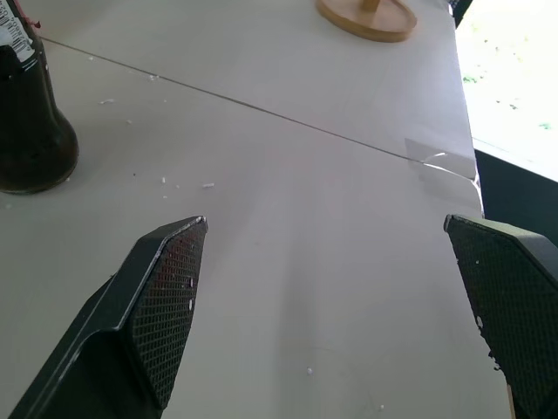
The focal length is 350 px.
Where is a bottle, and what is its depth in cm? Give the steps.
Position in the image: (39, 150)
Endpoints: (39, 37), (39, 191)
Apparent size = 191 - 37 = 154 px
True size ≈ 8.7 cm
Depth = focal length · true size / apparent size = 350 · 8.7 / 154 = 19.8 cm
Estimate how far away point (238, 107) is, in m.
0.306
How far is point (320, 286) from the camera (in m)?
0.215
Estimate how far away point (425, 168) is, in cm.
32.5
